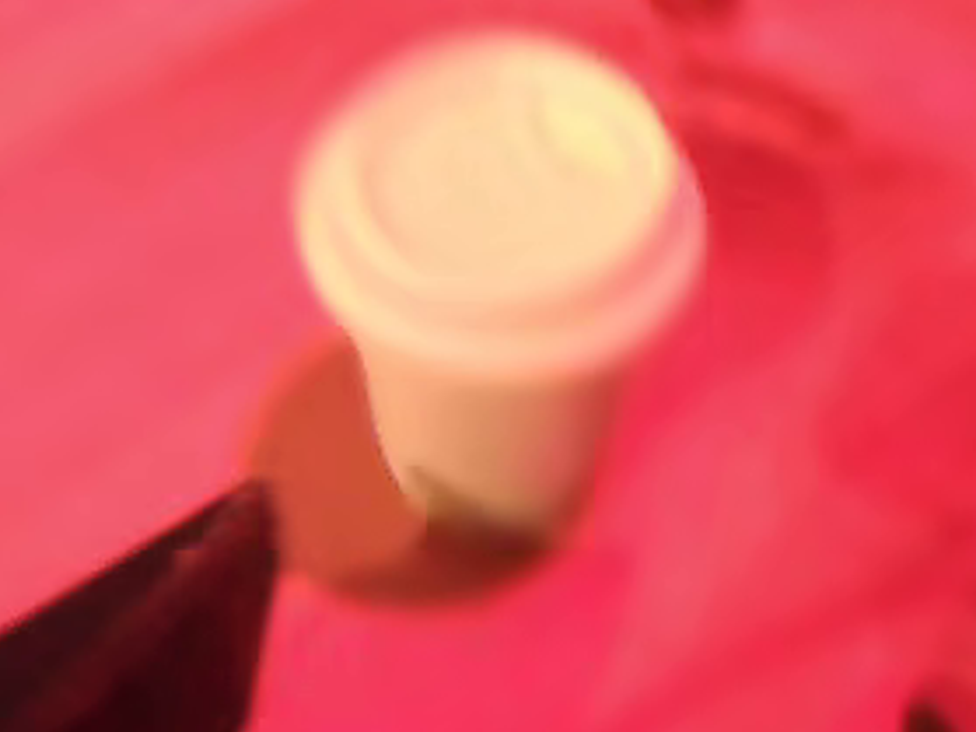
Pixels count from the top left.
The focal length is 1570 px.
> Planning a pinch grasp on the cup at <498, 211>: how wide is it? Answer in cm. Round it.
about 3 cm
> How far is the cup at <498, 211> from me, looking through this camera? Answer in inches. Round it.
about 5 in
